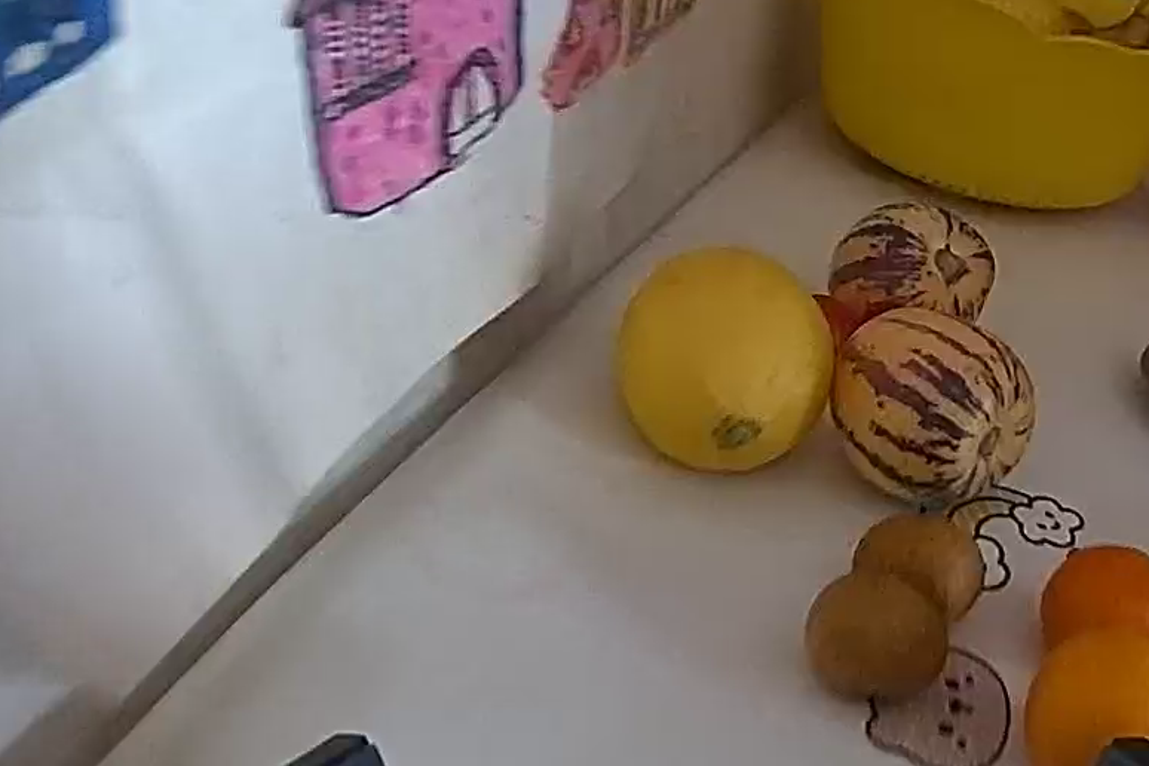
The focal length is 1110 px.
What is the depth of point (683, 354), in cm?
26.0
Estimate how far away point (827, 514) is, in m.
0.278
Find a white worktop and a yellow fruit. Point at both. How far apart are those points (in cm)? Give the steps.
White worktop: at (582, 729), depth ≈ 20.3 cm
Yellow fruit: at (726, 358), depth ≈ 25.9 cm
Gap in the image plane ≈ 8.0 cm
Depth gap = 25.9 - 20.3 = 5.6 cm
Straight-line distance = √(gap in the image plane² + depth gap²) = √(8.0² + 5.6²) = 9.8 cm
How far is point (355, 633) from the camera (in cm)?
20.4
